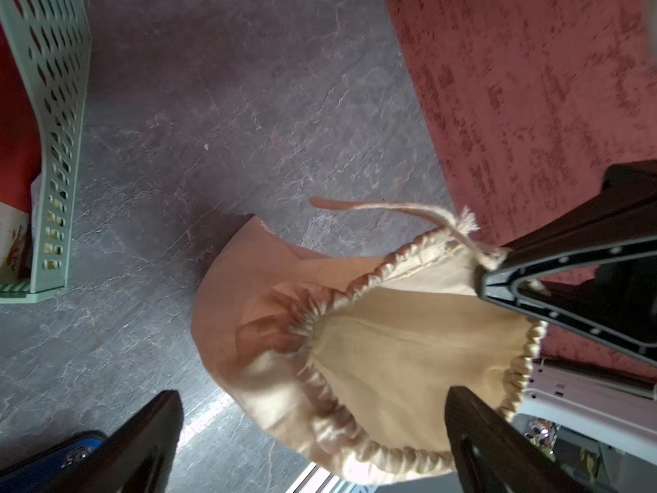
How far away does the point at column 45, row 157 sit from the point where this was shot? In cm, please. 19.2 cm
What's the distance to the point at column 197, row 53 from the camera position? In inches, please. 13.6 in
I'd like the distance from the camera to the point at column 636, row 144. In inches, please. 17.8 in
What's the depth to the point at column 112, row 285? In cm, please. 28.4 cm
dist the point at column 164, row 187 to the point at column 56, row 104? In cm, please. 11.6 cm
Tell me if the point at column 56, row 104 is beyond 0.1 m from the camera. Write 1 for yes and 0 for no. 1
